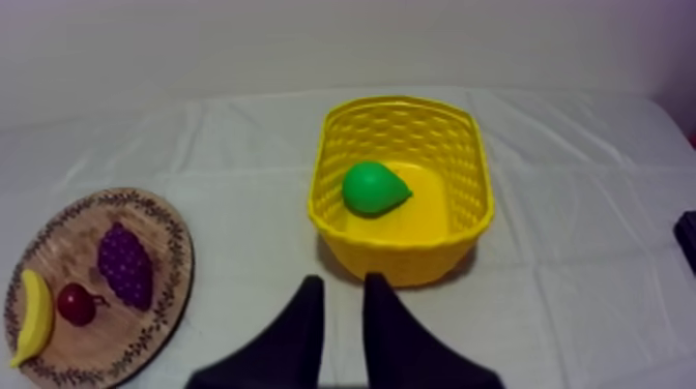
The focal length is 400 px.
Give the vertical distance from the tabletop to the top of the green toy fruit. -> 6.2 cm
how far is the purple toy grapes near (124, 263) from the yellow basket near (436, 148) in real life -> 40.5 cm
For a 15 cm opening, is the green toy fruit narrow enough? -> Yes
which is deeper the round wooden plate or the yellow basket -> The yellow basket
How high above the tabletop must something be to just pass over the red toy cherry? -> 4.2 cm
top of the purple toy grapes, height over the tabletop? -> 5.1 cm
